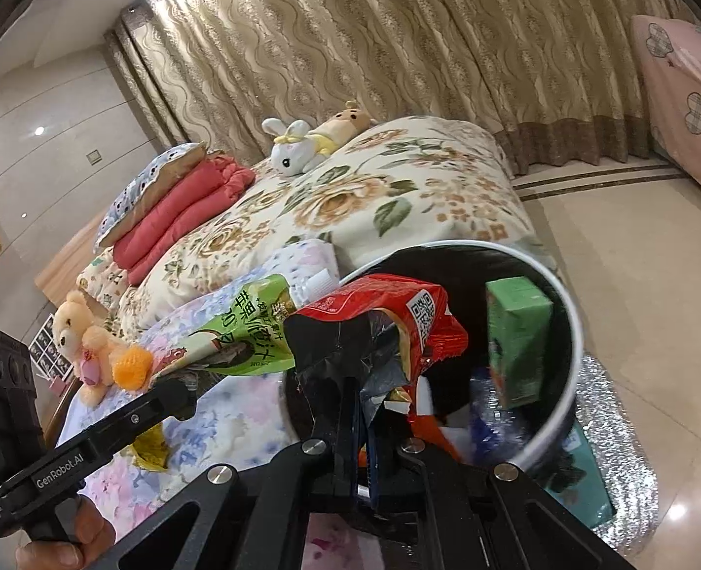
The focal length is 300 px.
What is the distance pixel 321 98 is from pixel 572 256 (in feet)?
4.306

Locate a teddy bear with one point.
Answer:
(79, 338)

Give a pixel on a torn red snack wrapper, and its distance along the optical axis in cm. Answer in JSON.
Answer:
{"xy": [390, 324], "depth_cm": 8.2}

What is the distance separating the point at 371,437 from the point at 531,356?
151mm

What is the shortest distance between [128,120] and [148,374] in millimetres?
2033

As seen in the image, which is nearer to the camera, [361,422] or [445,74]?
[361,422]

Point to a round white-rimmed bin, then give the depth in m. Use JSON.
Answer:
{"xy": [574, 333], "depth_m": 0.133}

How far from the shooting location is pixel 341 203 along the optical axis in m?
0.489

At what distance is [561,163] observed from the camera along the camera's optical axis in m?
1.217

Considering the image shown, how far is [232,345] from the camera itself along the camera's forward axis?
16.4 centimetres

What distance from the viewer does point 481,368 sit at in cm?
24.5

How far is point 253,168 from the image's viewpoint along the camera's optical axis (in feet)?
4.326

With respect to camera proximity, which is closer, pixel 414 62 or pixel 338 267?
pixel 338 267

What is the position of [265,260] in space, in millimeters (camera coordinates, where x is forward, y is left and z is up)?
(542, 156, 47)

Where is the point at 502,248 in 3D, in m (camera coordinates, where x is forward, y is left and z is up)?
(0.208, -0.114, 0.029)

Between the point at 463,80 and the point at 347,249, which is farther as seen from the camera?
the point at 463,80

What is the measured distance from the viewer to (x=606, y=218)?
0.836 metres

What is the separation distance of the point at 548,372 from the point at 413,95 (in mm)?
1461

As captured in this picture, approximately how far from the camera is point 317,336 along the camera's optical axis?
0.088 meters

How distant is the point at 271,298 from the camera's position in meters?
0.175

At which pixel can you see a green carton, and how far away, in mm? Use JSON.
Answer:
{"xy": [515, 343], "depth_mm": 176}
